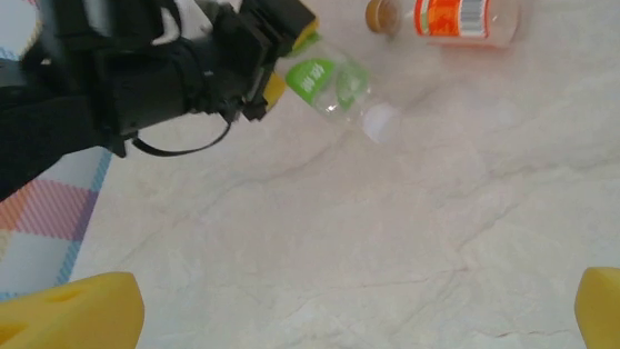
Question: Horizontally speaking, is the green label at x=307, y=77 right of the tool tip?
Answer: no

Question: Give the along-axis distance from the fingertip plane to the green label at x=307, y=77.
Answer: about 29.9 cm

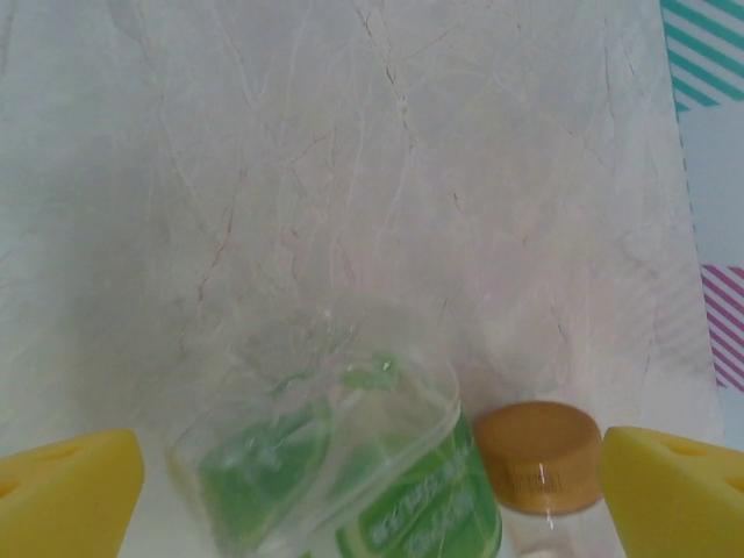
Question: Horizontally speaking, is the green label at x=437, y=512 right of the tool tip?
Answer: yes

